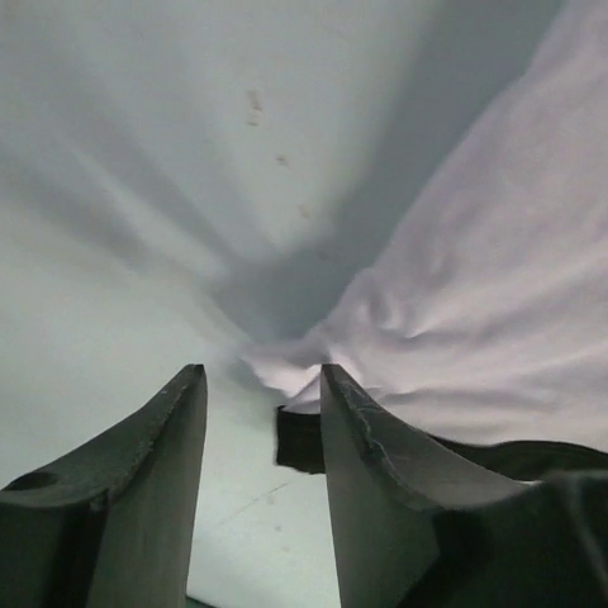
The gap between the jaw tips and the white fabric at [570, 309] is about four inches.
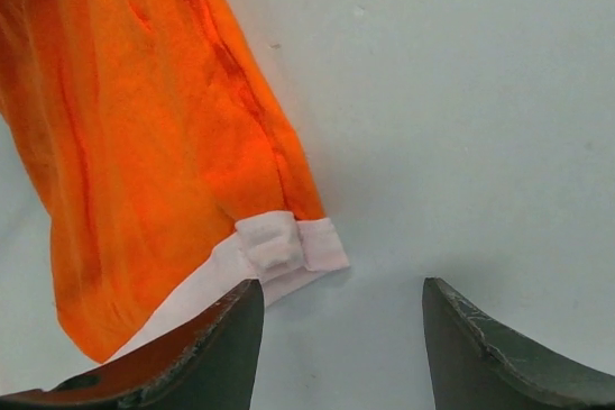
The gap between the jaw tips and the underwear at [159, 149] is about four inches.
